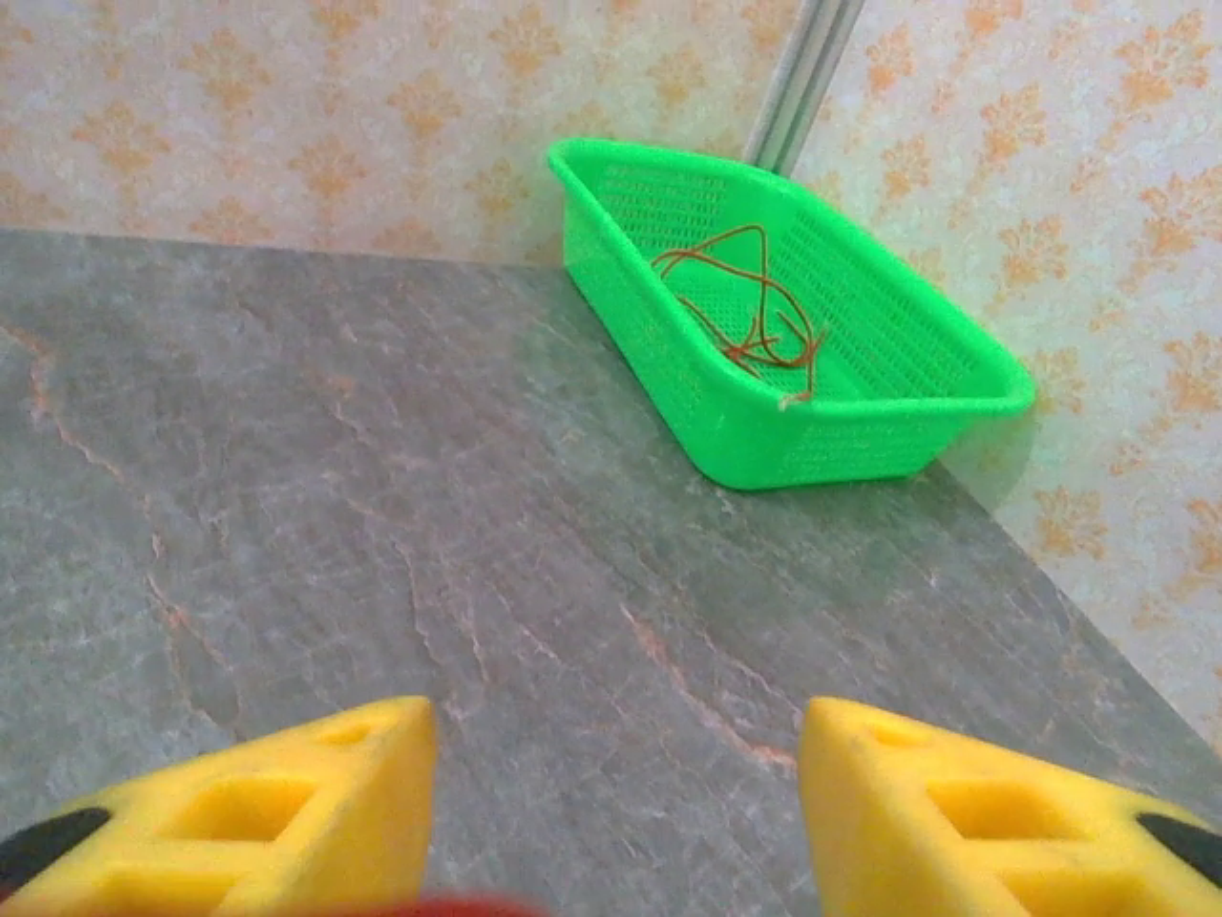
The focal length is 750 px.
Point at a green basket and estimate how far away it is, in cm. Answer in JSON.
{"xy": [860, 411], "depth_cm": 40.2}
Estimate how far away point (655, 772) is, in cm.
31.4
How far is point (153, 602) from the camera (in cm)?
30.9
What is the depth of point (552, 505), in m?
0.42
